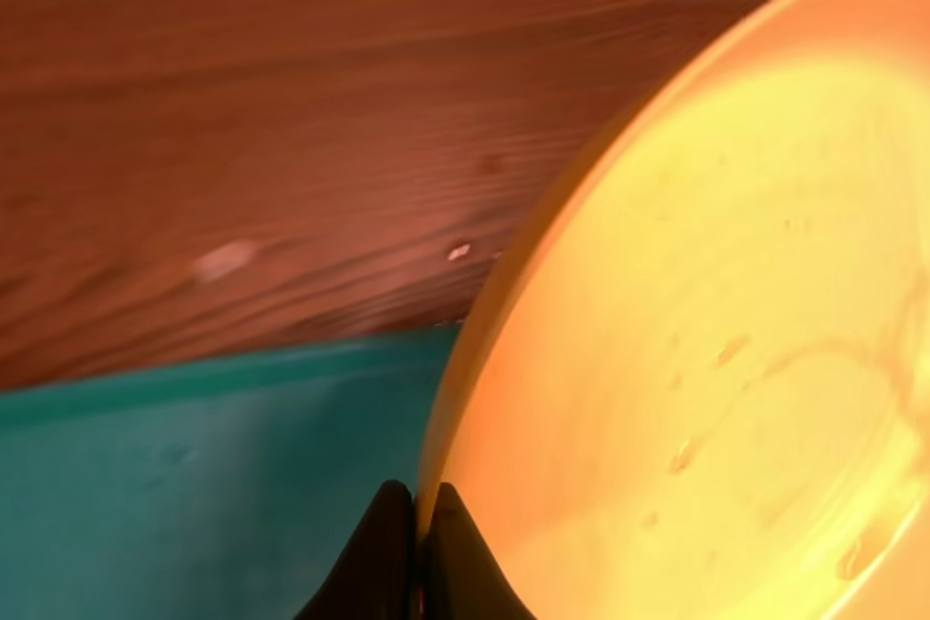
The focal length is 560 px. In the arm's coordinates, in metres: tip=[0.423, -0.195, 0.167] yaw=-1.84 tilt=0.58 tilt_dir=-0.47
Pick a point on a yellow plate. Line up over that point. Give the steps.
Yellow plate: at (693, 438)
Going straight down, the gripper lands at: (366, 422)
Offset right in the image ~ 0.062 m
Offset up in the image ~ 0.010 m, after correcting for the viewing angle (in raw pixels, the point is below the landing spot)
Image right, in the arm's axes = (cos(yaw), sin(yaw)) = (cos(-1.84), sin(-1.84)) = (-0.266, -0.964)
Image up, in the arm's axes = (-sin(yaw), cos(yaw)) = (0.964, -0.266)
Move = offset right * image right + offset up * image up = 0.062 * (-0.266, -0.964) + 0.010 * (0.964, -0.266) = (-0.007, -0.062) m
Target = tip + move = (0.423, -0.195) + (-0.007, -0.062) = (0.416, -0.257) m
Length of the move = sqrt((-0.007)**2 + (-0.062)**2) = 0.062 m
Already lined up (within 0.02 m)? 0.062 >= 0.02, so no
